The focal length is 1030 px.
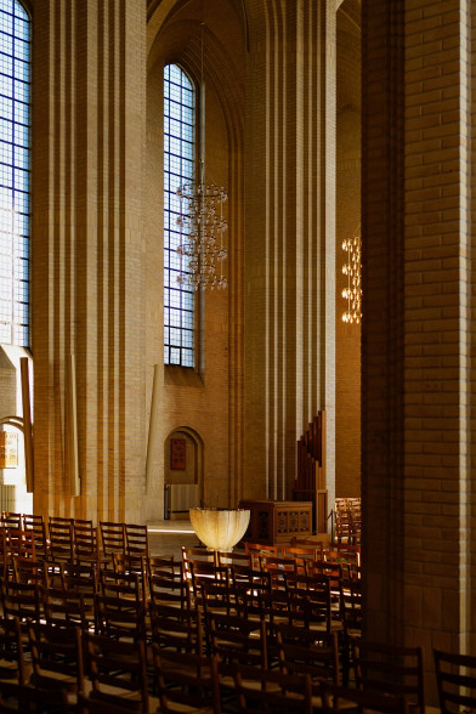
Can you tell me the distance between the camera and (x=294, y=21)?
2168cm

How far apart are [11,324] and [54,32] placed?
9.85 meters

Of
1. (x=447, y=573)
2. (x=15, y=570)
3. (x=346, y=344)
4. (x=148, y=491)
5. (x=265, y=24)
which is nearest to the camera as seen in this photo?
(x=447, y=573)

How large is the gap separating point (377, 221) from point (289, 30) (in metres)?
15.4

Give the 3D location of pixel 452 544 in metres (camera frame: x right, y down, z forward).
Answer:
(1.41, 1.23, 6.80)

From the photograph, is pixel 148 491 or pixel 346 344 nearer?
pixel 148 491

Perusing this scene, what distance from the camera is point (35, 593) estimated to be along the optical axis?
806 centimetres

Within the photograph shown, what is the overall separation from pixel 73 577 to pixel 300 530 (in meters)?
9.66

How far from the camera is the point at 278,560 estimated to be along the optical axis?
1101 centimetres

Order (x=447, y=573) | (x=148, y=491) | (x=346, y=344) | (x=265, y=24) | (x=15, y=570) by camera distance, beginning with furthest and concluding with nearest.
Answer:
(x=346, y=344) > (x=148, y=491) > (x=265, y=24) > (x=15, y=570) > (x=447, y=573)

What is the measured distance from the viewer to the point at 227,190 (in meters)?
31.8

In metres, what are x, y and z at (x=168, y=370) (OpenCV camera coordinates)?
(-2.04, 0.41, 30.00)

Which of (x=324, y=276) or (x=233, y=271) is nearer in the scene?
(x=324, y=276)

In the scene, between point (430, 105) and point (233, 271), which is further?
point (233, 271)

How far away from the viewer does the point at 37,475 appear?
17.5 m

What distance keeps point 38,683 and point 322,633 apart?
2.08m

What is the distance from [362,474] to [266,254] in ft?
46.2

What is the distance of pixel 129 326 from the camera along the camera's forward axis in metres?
17.7

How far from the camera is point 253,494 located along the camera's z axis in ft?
69.5

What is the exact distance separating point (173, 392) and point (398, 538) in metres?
22.6

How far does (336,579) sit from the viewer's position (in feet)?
33.5

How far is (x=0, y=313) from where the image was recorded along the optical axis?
25.3 m

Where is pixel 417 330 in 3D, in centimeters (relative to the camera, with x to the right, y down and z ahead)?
(122, -18, 703)
